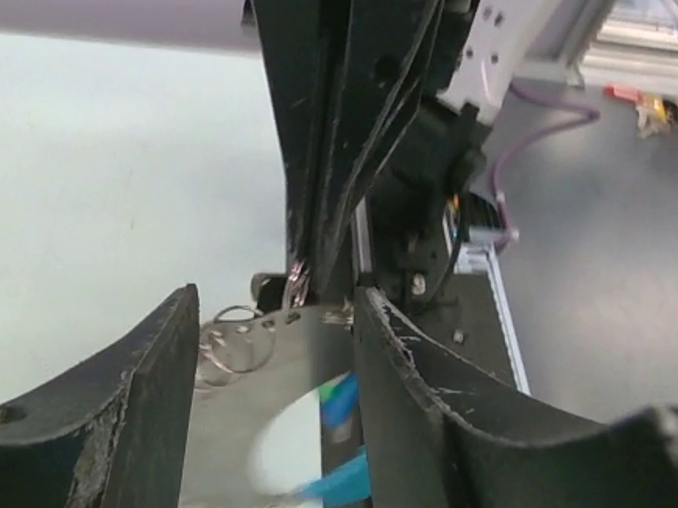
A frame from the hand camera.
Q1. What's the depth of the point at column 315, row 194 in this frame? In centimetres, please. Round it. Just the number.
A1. 19

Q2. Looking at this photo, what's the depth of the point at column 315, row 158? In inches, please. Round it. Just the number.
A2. 7

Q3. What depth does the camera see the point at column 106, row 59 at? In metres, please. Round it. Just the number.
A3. 0.65

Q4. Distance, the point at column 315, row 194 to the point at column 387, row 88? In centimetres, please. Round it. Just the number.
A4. 4

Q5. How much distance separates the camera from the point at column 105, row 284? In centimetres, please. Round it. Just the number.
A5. 48

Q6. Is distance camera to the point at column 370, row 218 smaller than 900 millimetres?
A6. yes

